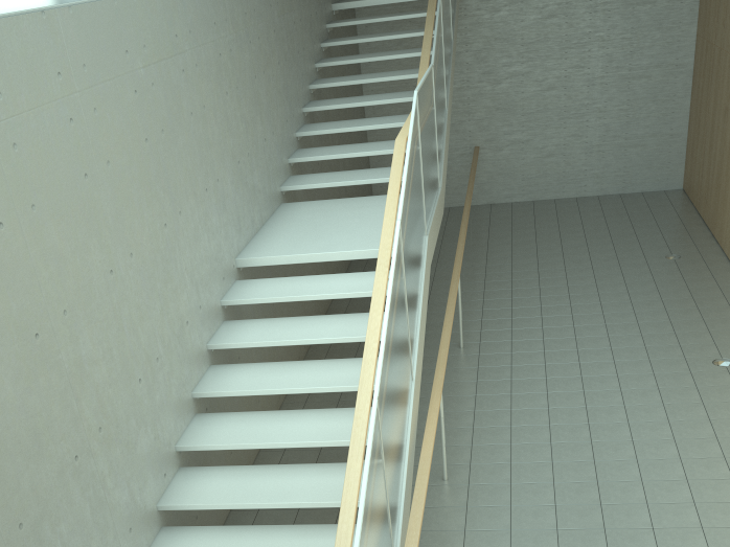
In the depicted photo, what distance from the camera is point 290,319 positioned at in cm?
692

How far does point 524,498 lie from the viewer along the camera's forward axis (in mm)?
6462

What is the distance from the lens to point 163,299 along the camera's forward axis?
5897mm

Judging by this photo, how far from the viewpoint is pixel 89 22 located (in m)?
5.33

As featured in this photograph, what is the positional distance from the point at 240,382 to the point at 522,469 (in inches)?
91.6

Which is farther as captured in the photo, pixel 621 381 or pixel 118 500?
pixel 621 381

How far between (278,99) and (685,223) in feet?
20.2

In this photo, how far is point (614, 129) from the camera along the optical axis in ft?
46.8

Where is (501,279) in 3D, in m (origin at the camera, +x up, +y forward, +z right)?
(-0.10, 11.32, 1.67)

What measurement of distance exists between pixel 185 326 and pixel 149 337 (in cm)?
65

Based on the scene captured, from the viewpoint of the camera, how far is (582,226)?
1310 centimetres

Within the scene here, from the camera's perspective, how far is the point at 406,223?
236 inches

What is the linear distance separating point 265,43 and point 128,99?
138 inches

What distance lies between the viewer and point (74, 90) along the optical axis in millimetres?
5043

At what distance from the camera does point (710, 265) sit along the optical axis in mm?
10975

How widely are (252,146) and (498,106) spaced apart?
6897mm

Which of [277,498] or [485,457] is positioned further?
[485,457]

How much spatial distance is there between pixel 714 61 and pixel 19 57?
33.0 feet

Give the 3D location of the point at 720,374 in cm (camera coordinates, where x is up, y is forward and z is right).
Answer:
(-90, 813, 320)

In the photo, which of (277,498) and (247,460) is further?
(247,460)

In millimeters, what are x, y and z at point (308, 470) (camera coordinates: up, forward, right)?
(-1222, 5599, -364)

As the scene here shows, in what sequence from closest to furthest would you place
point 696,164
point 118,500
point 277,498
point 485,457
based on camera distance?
point 118,500, point 277,498, point 485,457, point 696,164

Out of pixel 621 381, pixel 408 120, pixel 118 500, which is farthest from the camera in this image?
pixel 621 381
